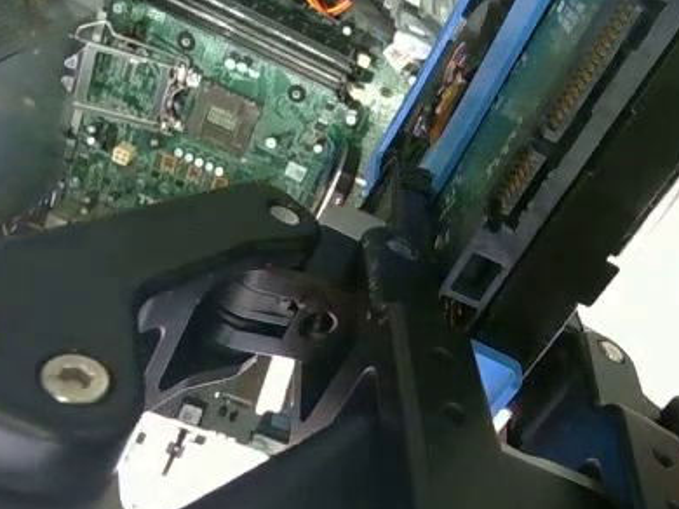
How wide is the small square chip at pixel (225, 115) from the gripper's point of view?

3.9cm

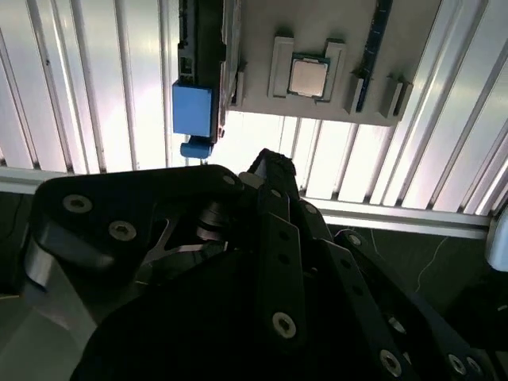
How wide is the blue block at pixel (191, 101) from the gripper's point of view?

2.0cm

